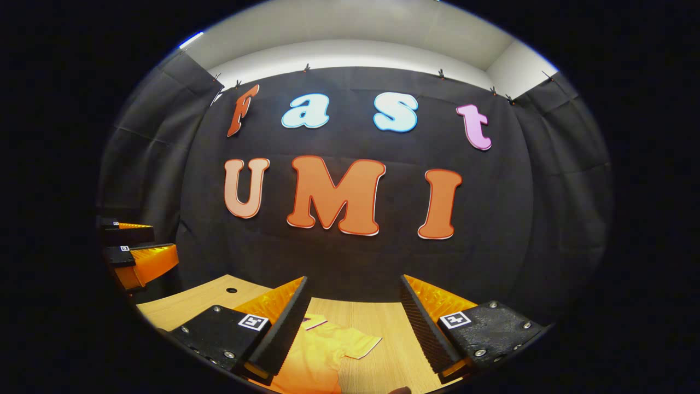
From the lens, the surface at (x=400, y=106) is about 648mm away.
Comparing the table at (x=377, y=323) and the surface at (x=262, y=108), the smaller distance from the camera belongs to the table at (x=377, y=323).
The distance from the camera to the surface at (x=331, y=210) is 655mm.
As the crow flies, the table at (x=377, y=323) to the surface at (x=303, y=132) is 901mm.
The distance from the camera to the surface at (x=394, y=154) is 646mm.
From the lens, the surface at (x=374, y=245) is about 650mm away.
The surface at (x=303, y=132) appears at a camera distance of 682mm.
